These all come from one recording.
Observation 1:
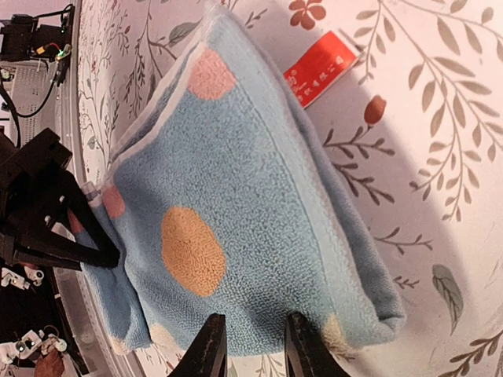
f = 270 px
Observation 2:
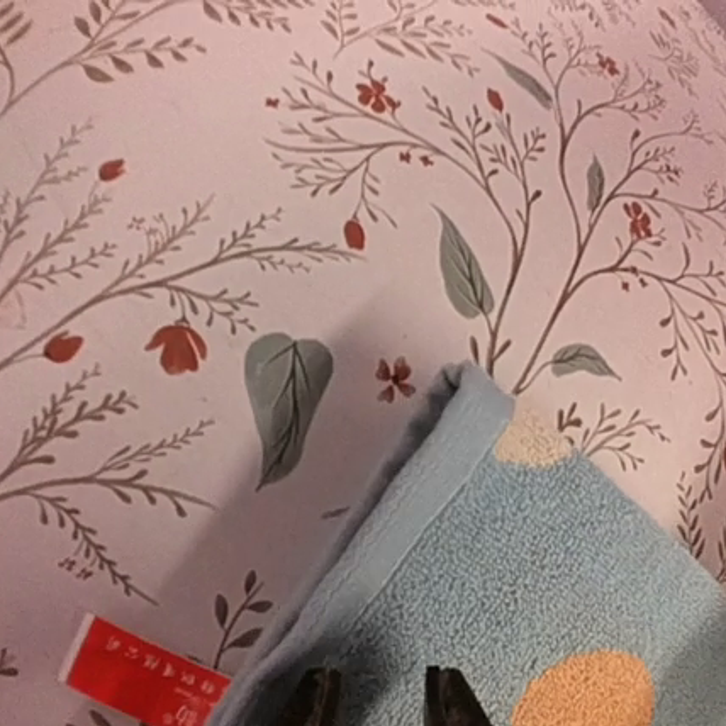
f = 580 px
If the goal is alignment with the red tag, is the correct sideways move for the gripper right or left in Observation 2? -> left
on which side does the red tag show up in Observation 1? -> right
